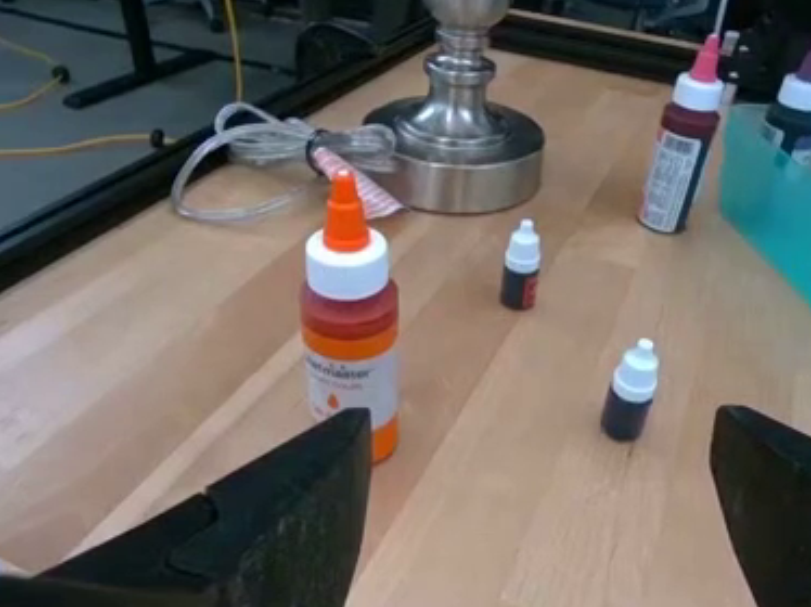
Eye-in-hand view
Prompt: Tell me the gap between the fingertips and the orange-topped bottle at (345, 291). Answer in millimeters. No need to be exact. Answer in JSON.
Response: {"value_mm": 138}

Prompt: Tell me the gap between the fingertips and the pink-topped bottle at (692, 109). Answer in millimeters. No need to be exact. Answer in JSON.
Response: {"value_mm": 348}

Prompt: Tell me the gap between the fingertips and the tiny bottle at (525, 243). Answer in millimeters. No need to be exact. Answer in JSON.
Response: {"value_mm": 255}

